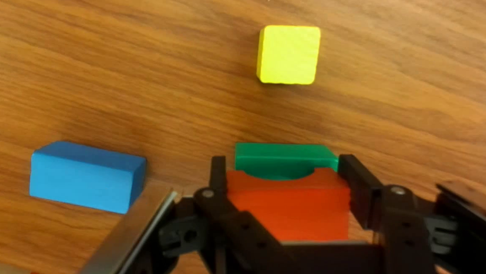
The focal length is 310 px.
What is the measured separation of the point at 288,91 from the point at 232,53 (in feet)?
0.141

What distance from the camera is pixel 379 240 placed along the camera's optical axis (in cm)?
10.1

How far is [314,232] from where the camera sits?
0.152 meters

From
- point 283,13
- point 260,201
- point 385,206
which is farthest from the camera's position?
point 283,13

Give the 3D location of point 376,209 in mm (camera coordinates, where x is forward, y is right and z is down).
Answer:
(128, 55, 30)

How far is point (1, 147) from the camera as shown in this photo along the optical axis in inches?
8.14

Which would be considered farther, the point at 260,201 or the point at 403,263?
the point at 260,201

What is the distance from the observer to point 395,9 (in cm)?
18.7

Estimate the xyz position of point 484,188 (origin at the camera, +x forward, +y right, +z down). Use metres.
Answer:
(0.218, 0.167, 0.035)

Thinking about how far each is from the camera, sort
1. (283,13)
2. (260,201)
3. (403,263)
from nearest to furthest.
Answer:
(403,263) → (260,201) → (283,13)

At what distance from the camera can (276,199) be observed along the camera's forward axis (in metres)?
0.149

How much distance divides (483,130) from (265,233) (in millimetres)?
193

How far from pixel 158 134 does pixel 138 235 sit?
0.118m

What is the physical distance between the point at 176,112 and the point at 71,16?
0.278ft

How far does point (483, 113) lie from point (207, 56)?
180 mm

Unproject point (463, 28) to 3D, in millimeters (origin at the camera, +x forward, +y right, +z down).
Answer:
(190, 132, -65)

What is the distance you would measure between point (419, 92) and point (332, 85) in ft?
0.182

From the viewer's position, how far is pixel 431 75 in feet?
0.647

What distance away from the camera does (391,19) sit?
0.618ft

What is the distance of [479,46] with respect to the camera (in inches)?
7.59

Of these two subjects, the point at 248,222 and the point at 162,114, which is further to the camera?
the point at 162,114

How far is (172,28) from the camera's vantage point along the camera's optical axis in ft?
0.616

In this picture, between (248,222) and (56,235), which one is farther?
(56,235)
